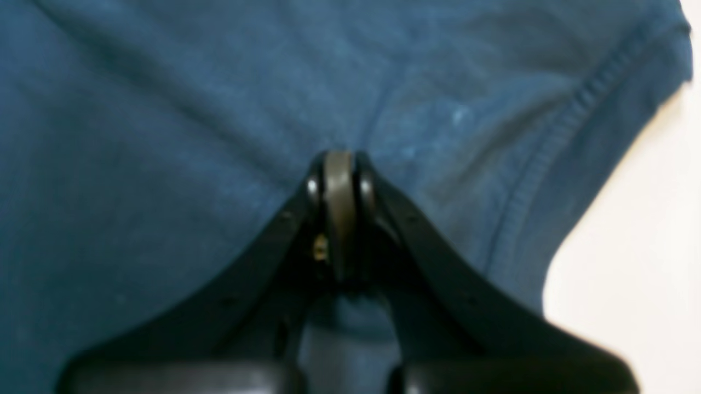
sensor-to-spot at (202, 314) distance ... 54 mm
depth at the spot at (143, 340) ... 50 mm
